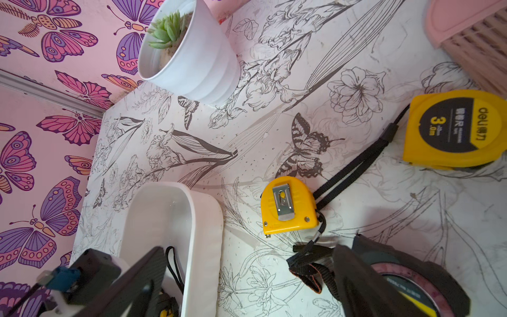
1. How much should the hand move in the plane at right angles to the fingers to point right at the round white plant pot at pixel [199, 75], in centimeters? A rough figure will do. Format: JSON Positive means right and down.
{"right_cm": -7, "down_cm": -7}
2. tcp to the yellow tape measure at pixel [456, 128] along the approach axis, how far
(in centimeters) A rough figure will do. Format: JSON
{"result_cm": 6}
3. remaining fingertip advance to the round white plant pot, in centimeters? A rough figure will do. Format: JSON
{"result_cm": 20}
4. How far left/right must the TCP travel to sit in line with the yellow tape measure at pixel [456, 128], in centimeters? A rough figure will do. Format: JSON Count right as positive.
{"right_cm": 15}
